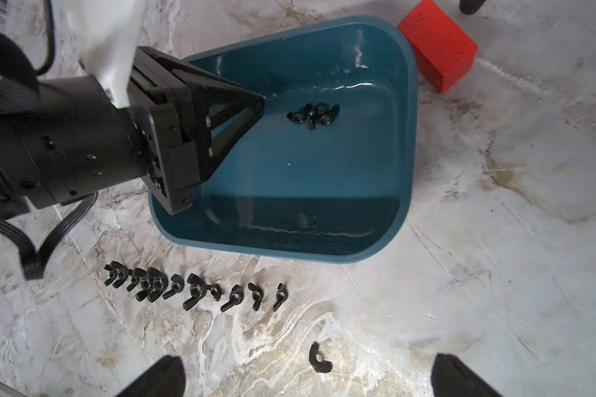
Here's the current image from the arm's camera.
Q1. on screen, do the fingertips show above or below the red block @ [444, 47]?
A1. below

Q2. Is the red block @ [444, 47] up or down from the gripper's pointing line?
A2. up

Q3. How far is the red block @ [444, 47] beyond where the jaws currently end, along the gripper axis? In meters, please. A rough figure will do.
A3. 0.17 metres

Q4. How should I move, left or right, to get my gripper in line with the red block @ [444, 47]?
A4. right

